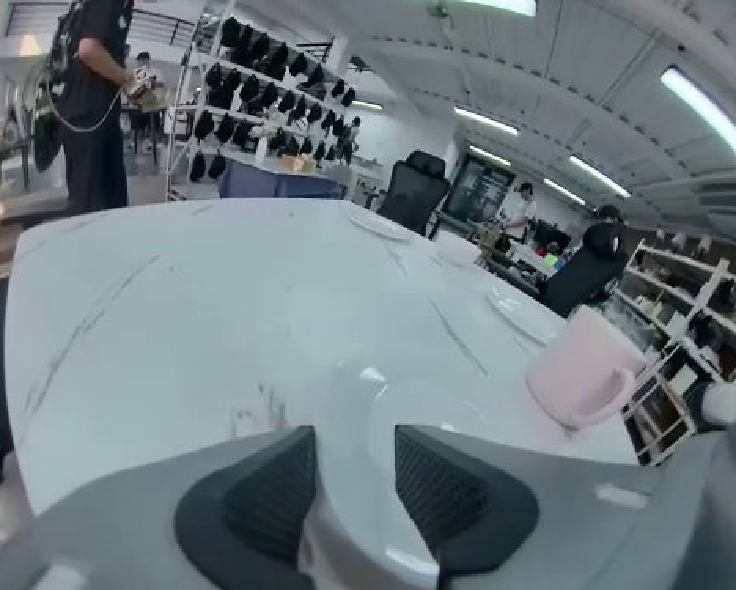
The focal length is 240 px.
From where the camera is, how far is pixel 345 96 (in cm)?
266.0

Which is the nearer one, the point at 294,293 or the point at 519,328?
the point at 294,293

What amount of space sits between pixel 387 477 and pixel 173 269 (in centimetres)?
22.0

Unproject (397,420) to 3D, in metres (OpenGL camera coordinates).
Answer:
(0.018, -0.075, -0.131)

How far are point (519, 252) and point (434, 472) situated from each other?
7.006 ft

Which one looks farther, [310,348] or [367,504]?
[310,348]

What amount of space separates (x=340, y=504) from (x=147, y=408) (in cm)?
10.1

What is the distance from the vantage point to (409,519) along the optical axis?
0.083m

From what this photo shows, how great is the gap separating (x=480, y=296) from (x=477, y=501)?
365 millimetres

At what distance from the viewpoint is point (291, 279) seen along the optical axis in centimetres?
22.2

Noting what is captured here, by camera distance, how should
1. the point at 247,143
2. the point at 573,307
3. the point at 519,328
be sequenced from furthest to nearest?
the point at 247,143 > the point at 573,307 > the point at 519,328

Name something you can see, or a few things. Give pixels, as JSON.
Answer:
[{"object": "person", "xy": [96, 71]}]

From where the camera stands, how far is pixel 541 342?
315mm

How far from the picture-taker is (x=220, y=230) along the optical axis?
25.6cm

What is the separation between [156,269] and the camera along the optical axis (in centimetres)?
15.8

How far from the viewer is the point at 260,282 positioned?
0.198 meters

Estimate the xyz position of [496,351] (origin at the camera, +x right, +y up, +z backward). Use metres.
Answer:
(0.145, -0.062, -0.247)

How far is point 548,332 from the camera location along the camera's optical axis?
364 millimetres
